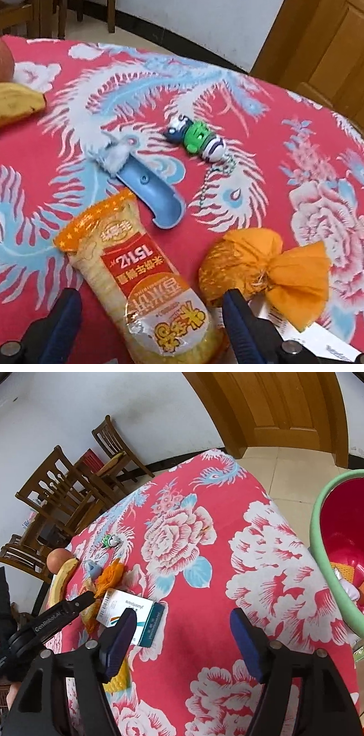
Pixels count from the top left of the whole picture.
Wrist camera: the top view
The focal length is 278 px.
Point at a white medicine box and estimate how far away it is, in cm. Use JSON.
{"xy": [316, 338], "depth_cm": 11.9}
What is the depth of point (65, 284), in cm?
13.0
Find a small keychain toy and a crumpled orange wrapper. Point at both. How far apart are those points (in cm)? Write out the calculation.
Small keychain toy: at (198, 140), depth ≈ 18.2 cm
Crumpled orange wrapper: at (266, 271), depth ≈ 12.8 cm
Difference across the image ≈ 8.4 cm
Depth difference = 18.2 - 12.8 = 5.4 cm
Total distance = √(difference across the image² + depth difference²) = √(8.4² + 5.4²) = 10.0 cm
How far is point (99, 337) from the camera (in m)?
0.120
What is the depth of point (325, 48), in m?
1.004
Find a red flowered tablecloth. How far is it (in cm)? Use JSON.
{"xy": [248, 176], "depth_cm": 19.5}
